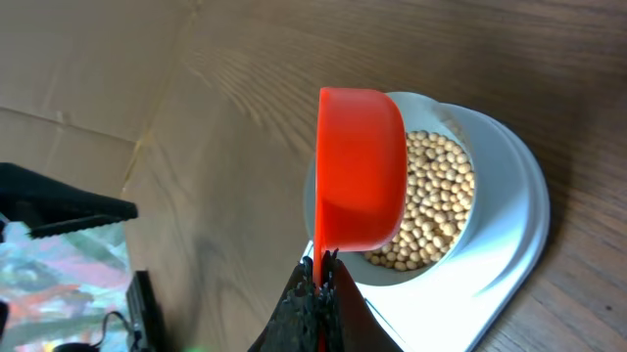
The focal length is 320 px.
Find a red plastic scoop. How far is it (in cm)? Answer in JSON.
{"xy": [362, 150], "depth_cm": 9.7}
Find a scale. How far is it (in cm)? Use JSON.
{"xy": [436, 311], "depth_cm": 20.9}
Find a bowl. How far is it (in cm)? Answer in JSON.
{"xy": [427, 116], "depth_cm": 19.4}
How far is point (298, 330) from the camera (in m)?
0.060
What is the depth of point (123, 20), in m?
0.717
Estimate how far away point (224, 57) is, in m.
0.601
